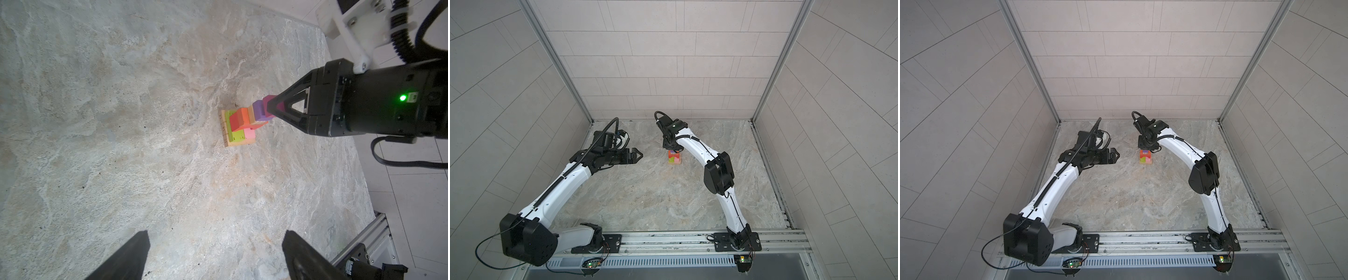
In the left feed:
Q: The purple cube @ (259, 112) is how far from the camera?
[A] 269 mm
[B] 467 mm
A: A
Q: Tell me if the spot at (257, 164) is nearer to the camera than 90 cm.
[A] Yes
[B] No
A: A
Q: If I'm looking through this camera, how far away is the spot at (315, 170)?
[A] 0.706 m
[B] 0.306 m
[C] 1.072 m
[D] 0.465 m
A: D
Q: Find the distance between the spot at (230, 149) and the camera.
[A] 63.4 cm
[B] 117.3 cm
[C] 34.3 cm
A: C
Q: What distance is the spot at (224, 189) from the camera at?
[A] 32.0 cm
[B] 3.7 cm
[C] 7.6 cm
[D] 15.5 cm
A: A
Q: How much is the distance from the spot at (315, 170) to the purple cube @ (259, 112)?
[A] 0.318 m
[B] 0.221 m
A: A
